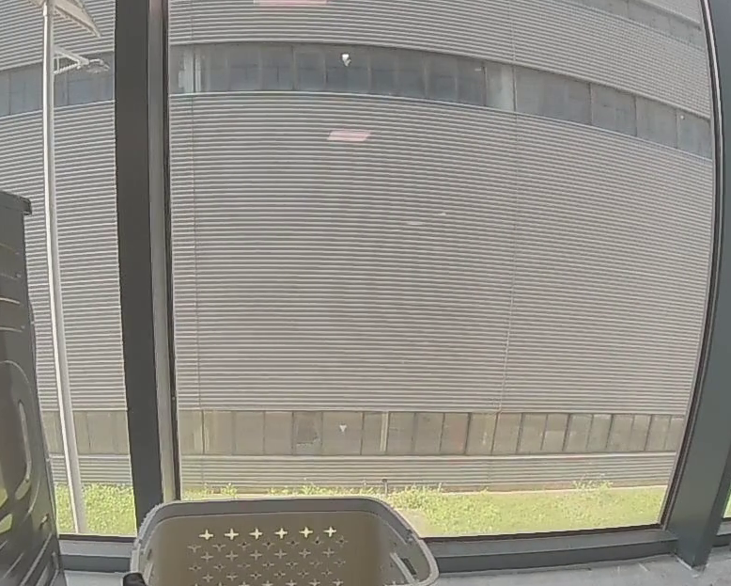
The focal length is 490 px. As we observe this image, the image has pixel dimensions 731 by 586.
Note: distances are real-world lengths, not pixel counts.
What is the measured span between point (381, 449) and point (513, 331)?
420 millimetres

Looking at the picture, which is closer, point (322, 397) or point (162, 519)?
point (162, 519)

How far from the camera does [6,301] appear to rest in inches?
23.75

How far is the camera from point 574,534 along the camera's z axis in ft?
4.193

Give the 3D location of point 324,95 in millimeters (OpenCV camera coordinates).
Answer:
(-71, -422, 1058)

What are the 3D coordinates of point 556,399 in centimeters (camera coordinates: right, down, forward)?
(49.4, 24.7, 124.0)

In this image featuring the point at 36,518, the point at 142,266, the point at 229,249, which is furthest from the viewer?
the point at 229,249

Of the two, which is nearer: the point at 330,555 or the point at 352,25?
the point at 330,555

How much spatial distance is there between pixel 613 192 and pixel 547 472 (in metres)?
0.723

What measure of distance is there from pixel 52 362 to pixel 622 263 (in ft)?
4.585

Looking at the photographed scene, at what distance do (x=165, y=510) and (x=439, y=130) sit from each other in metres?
0.952

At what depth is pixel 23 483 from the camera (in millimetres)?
594

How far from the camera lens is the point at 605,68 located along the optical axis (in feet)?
3.981

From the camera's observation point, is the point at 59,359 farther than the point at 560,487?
No

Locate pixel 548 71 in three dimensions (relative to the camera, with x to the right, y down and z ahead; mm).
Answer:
(441, -530, 1173)

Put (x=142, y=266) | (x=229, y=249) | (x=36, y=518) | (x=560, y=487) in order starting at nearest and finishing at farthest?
(x=36, y=518) < (x=142, y=266) < (x=229, y=249) < (x=560, y=487)

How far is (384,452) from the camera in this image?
1.143 meters

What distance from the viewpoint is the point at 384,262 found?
111.2 centimetres

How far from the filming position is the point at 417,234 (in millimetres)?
1125

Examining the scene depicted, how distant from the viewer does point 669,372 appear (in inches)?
52.24

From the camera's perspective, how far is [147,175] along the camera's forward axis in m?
0.854

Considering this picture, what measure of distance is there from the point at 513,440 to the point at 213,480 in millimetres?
758

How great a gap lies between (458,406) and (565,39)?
922mm
